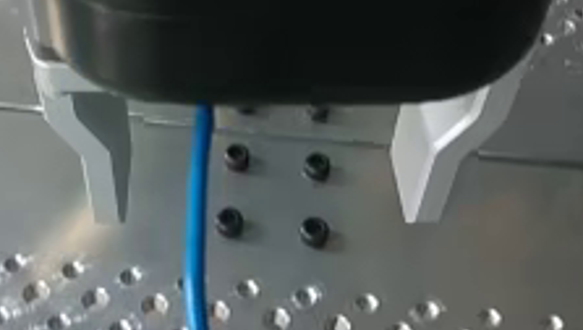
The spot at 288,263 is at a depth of 10.8 inches.
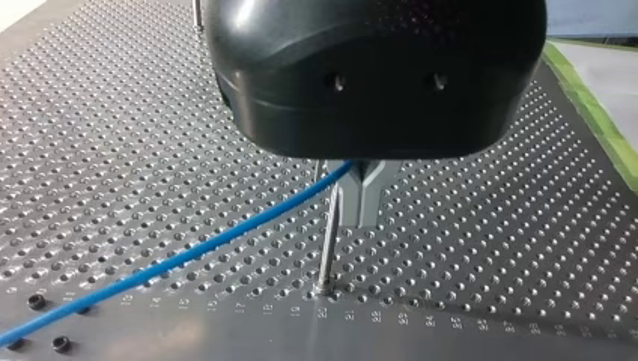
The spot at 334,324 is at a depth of 12.9 inches.
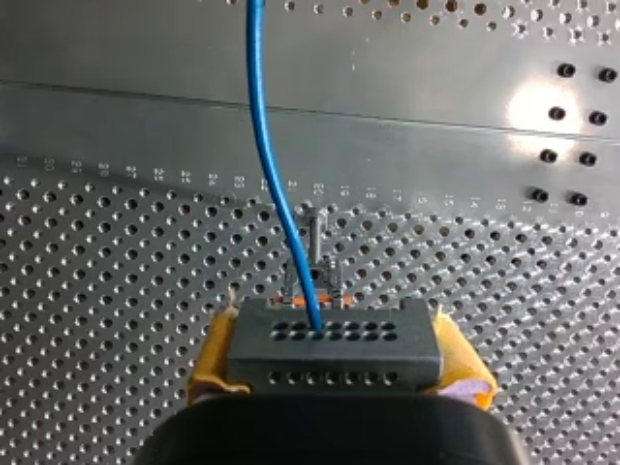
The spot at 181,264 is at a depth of 18.0 inches.
